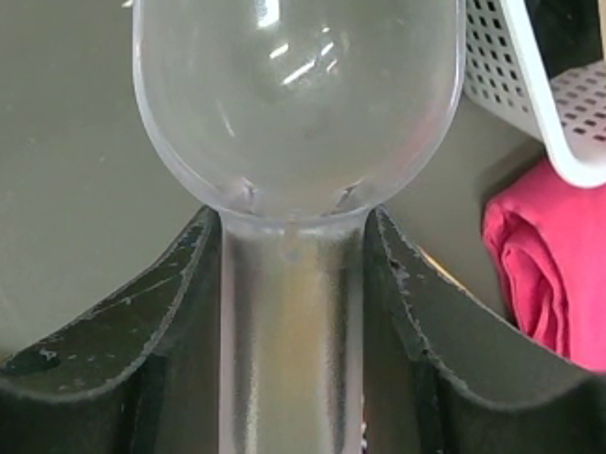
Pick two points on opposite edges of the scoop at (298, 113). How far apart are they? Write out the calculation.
Actual span: about 5.4 cm
Opposite edges: (143, 113), (451, 113)
Span in pixels = 451 - 143 = 308 px
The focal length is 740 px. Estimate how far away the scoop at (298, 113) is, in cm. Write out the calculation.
Distance from the camera = focal length * actual span / span in pixels = 740 * 5.4 / 308 = 13.0 cm
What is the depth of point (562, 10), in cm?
42.0
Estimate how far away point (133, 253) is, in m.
0.376
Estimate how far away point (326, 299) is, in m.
0.122
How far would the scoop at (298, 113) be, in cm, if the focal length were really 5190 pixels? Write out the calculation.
Distance from the camera = focal length * actual span / span in pixels = 5190 * 5.4 / 308 = 91.0 cm
